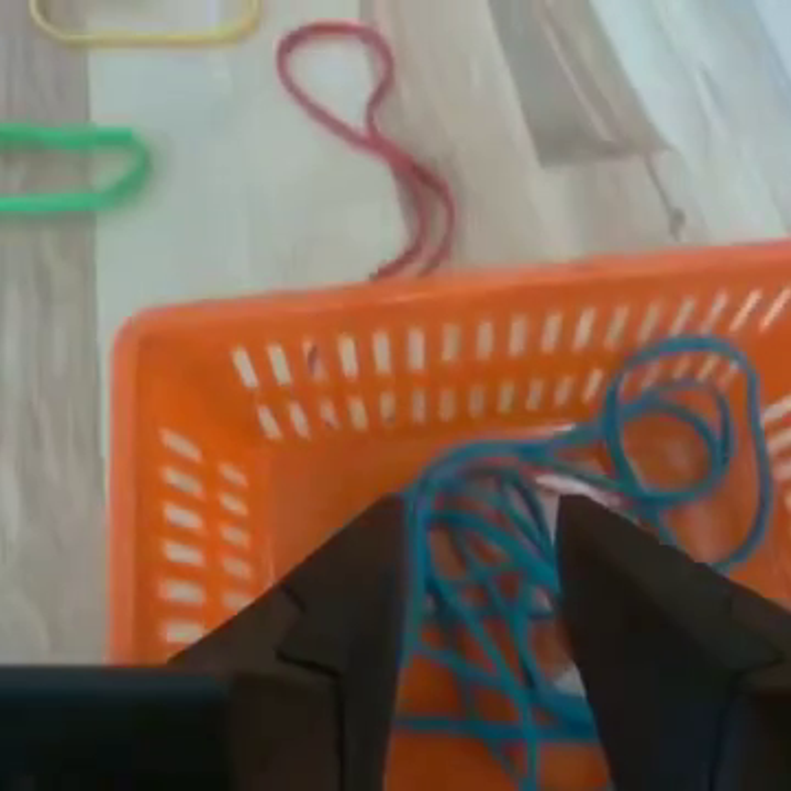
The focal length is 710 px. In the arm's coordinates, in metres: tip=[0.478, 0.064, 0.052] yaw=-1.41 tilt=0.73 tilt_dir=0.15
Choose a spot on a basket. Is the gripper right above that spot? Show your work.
Basket: pixel (293, 398)
Going straight down, the gripper lands at: (462, 573)
Offset right in the picture: about -0.038 m
Offset up in the picture: about 0.036 m
Picture right, in the arm's axes = (cos(yaw), sin(yaw)) = (cos(-1.41), sin(-1.41)) = (0.160, -0.987)
Picture up, in the arm's axes = (-sin(yaw), cos(yaw)) = (0.987, 0.160)
Move = offset right * picture right + offset up * picture up = -0.038 * (0.160, -0.987) + 0.036 * (0.987, 0.160) = (0.029, 0.043) m
Target = tip + move = (0.478, 0.064) + (0.029, 0.043) = (0.507, 0.107) m
Distance to move = sqrt(0.029^2 + 0.043^2) = 0.052 m
Lined up (within 0.02 m)? 0.052 >= 0.02, so no
